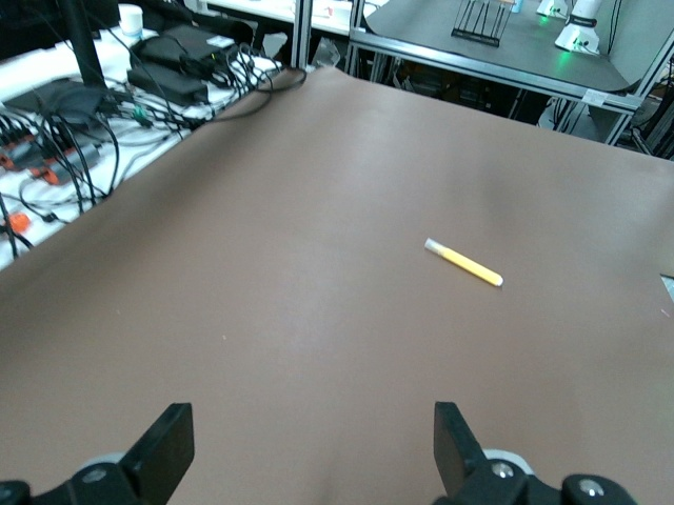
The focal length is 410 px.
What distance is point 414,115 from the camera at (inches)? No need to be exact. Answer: 43 inches
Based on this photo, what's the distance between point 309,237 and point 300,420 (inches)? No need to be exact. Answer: 12 inches
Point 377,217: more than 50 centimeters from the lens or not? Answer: yes
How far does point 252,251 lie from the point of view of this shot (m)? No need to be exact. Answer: 0.60 meters
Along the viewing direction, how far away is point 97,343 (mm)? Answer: 450 millimeters
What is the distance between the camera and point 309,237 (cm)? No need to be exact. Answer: 64 centimeters
